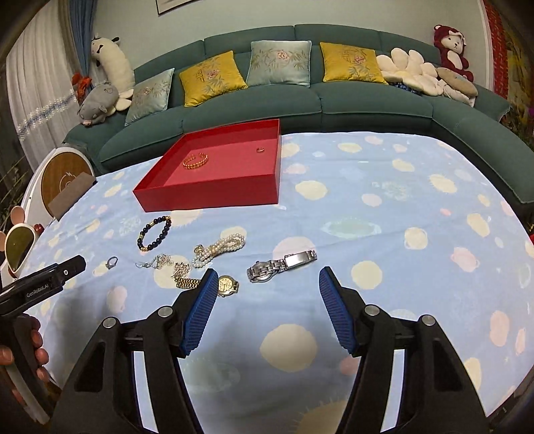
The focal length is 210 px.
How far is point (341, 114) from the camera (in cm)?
84.5
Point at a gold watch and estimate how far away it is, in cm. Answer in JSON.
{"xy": [229, 285], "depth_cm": 20.0}
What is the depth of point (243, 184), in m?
0.268
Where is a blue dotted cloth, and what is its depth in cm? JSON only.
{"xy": [405, 220], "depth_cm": 22.7}
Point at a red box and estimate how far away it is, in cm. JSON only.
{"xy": [184, 190], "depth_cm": 28.1}
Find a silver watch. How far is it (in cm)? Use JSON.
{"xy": [262, 271], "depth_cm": 20.8}
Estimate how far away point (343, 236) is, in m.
0.228
